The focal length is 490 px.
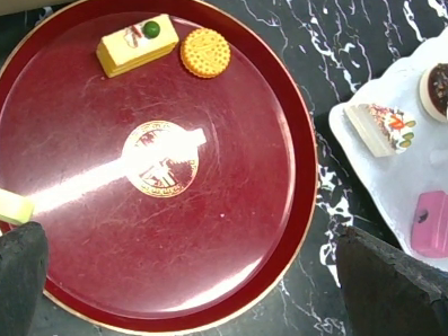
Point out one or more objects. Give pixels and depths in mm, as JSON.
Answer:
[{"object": "round gold emblem", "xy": [162, 157], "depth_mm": 441}]

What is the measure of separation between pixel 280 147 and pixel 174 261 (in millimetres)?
156

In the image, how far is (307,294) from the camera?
1.587 ft

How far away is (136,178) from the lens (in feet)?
1.403

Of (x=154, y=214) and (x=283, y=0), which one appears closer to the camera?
(x=154, y=214)

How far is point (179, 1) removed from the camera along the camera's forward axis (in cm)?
45.3

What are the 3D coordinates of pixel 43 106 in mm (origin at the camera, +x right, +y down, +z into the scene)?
(-153, -52, 405)

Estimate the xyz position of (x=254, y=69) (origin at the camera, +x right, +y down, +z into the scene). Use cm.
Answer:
(3.0, -9.8, 49.1)

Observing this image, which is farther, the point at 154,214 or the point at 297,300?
the point at 297,300

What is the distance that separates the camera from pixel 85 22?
42.9cm

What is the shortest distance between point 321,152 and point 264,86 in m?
0.092

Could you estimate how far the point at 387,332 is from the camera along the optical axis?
112 mm

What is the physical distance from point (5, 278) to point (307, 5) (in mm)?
494

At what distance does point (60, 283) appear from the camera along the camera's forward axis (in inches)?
15.27

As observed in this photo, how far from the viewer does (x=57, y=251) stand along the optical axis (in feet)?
1.283

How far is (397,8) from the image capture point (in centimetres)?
59.5

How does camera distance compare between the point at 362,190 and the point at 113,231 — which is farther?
the point at 362,190

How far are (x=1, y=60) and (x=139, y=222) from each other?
18.0cm
